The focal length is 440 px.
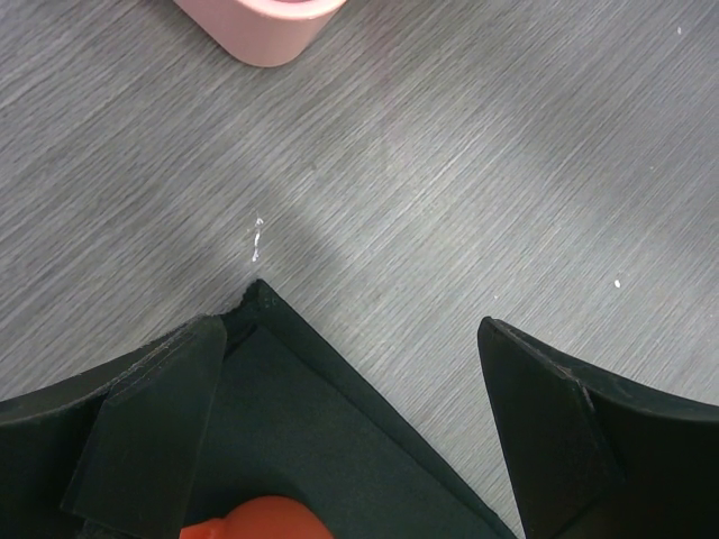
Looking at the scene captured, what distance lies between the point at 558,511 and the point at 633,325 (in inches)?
10.38

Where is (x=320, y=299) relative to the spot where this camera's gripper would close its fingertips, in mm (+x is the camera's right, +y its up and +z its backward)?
(-18, 3, -90)

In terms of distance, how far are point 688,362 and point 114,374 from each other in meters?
0.383

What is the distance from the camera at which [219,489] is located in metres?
0.227

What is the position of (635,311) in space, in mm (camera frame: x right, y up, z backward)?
(193, -28, -307)

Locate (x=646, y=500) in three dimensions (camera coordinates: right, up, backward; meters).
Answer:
(0.043, -0.035, -0.066)

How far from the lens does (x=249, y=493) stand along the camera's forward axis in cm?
23.2

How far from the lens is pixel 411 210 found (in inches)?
9.85

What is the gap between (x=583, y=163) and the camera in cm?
28.2

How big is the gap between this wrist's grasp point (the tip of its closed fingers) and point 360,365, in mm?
106

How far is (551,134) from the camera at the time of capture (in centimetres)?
27.2

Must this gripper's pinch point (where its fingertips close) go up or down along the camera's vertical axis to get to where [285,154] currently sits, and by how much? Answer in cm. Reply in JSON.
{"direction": "up", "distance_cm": 7.9}

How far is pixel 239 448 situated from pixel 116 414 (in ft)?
0.515

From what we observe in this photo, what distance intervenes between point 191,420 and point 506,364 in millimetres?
88

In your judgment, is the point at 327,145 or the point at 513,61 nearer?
the point at 327,145

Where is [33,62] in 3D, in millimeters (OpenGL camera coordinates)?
(-143, 91, -190)

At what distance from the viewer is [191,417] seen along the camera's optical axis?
0.394 ft

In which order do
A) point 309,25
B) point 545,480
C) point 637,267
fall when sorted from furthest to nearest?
1. point 637,267
2. point 309,25
3. point 545,480

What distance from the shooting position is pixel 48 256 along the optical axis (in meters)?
0.199

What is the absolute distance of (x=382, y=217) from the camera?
24.5cm

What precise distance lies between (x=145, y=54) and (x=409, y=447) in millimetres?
246

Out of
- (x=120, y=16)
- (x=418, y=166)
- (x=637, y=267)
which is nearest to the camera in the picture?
(x=120, y=16)

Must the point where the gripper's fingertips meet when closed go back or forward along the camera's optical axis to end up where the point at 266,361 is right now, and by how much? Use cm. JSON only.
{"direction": "forward", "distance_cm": 6.6}

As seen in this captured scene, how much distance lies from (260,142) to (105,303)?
0.355 ft

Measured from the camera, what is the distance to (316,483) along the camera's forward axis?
0.785ft

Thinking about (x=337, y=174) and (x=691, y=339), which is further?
(x=691, y=339)

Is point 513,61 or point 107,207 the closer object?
point 107,207
